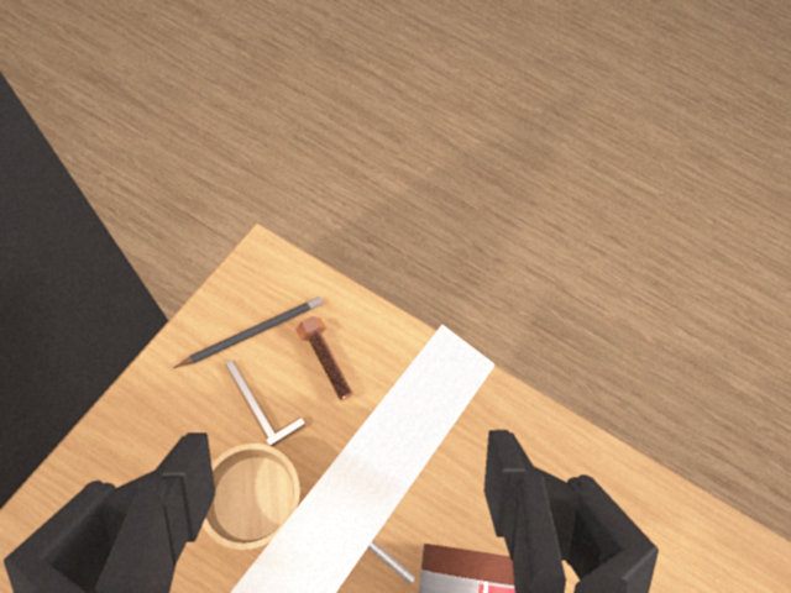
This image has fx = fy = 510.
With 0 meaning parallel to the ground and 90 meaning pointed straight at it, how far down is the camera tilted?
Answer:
64°
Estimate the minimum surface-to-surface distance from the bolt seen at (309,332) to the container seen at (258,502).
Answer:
5.6 centimetres
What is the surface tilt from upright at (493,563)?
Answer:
85°
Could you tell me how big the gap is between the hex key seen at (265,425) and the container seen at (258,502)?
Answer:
0.4 centimetres
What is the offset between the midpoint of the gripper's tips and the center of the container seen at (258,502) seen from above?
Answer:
5.1 centimetres
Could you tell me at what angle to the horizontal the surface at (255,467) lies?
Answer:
0°
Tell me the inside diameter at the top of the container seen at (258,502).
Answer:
5.5 centimetres
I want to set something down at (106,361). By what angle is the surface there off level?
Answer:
90°
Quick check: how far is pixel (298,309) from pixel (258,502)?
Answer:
14.2 centimetres
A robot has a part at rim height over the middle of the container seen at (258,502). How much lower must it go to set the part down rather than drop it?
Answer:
3.0 centimetres
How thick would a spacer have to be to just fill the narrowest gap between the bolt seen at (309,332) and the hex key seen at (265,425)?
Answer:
2.9 centimetres
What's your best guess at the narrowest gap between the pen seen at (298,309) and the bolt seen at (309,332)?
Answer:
1.1 centimetres
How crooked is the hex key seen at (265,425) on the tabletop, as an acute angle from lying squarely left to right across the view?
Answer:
55°
